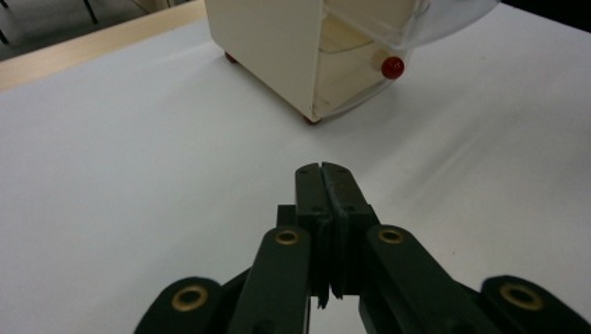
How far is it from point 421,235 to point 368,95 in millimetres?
124

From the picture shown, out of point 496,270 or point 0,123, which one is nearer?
point 496,270

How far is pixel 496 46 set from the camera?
37.0 centimetres

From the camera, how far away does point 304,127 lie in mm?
273

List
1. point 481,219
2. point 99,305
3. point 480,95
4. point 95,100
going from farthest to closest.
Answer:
point 480,95 → point 95,100 → point 481,219 → point 99,305

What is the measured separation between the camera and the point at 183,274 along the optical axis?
7.48 inches

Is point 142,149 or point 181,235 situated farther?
point 142,149

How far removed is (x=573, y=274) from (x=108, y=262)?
0.993 ft

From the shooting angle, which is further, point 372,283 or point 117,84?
point 117,84

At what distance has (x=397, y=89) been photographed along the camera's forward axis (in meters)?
0.311

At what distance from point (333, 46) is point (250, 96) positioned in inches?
4.64

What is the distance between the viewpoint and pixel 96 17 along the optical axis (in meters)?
1.764

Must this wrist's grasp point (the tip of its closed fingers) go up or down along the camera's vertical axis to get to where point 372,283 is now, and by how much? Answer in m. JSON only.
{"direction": "down", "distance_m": 0.020}

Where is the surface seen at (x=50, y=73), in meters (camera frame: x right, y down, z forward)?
(-0.278, -0.107, 0.340)

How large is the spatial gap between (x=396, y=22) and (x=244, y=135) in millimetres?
156

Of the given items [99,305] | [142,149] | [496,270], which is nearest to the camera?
[99,305]

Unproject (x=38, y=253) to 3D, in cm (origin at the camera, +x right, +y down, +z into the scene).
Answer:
(-16.7, 5.6, 19.4)

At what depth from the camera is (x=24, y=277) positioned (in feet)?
0.608

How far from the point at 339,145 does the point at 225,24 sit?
15.3 centimetres

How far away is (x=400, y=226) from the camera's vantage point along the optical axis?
0.216 m

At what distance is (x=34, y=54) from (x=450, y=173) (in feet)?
1.569

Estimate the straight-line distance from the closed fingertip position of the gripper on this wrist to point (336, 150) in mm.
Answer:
148

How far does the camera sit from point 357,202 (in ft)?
0.277

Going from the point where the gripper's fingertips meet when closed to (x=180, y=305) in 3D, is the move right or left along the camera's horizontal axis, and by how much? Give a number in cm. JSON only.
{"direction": "left", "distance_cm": 3.1}

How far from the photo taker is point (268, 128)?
27.0cm

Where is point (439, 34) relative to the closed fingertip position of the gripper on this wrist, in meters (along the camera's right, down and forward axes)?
(0.067, -0.079, 0.047)

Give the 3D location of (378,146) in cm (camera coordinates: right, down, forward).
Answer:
(7.2, -1.8, 26.2)
